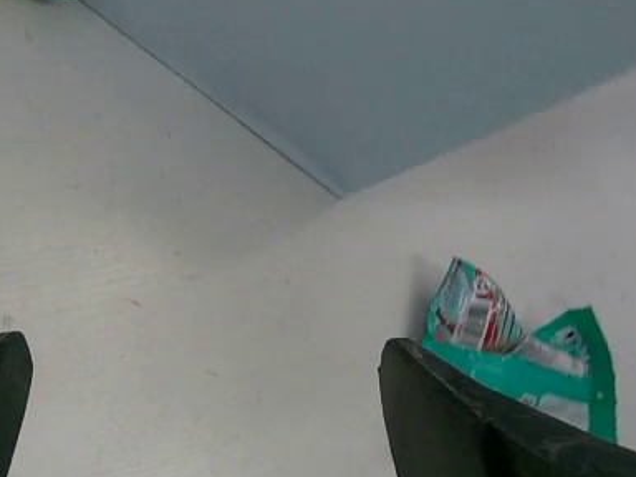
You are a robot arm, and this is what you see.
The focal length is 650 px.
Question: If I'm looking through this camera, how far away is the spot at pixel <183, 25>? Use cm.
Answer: The depth is 34.3 cm.

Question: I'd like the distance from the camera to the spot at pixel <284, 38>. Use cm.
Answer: Estimated at 32.9 cm.

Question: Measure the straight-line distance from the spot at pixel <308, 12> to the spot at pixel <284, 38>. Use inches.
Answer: Around 0.9 in, point to point.

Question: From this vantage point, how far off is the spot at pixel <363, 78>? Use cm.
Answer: Its depth is about 33.4 cm.

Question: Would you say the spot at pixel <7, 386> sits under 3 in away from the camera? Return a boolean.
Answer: False

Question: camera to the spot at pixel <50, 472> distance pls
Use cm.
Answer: 28.7 cm or so.

